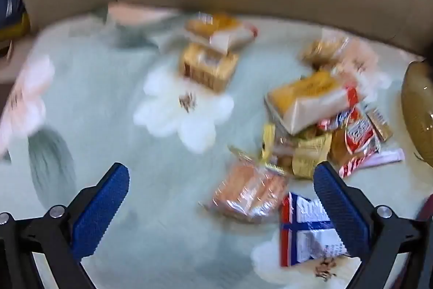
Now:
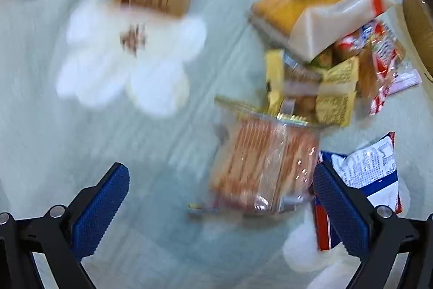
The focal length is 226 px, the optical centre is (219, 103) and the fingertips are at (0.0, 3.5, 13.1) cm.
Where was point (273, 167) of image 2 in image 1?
[252, 191]
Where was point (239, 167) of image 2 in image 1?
[232, 186]
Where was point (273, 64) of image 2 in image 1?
[268, 133]
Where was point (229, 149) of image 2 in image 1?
[229, 175]
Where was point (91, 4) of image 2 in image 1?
[163, 71]
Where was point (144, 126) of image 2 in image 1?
[184, 155]
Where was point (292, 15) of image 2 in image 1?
[289, 102]
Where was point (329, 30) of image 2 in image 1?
[308, 115]
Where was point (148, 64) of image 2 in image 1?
[193, 119]
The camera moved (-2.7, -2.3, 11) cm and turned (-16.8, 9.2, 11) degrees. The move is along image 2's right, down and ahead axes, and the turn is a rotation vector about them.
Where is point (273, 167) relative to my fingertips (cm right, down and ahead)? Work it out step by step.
Same point in image 1: (252, 191)
Lens distortion: too large to triangulate
Depth by eye ≈ 14.5 cm
Right of the camera ≈ 3.7 cm
Down from the camera ≈ 4.3 cm
From the fingertips = (right, down, depth) - fingertips = (3.7, 4.3, 14.5) - (0.0, 3.5, 13.1) = (3.7, 0.8, 1.4) cm
If I closed now, would that point be between the fingertips? maybe
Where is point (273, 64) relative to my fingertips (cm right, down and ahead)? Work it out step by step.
Same point in image 1: (268, 133)
Lens distortion: small
With the camera's turn undone = (268, 133) rotated by (16.8, -9.2, -11) degrees = (230, 60)
Disparity in x = 230 - 273 = -43 px
Pixels from centre = 230 - 219 = 11 px
Depth = (focal length * move right - pixels from centre * move ahead) / disparity = (226 * (-2.7) - 11 * 11) / (-43) = (-610.2 - 121) / (-43) = -731.2 / (-43) = 17.0 cm
Right of the camera ≈ 4.2 cm
Down from the camera ≈ -3.0 cm
From the fingertips = (right, down, depth) - fingertips = (4.2, -3.0, 17.0) - (0.0, 3.5, 13.1) = (4.2, -6.5, 3.9) cm
If I closed now, would that point be between the fingertips? no
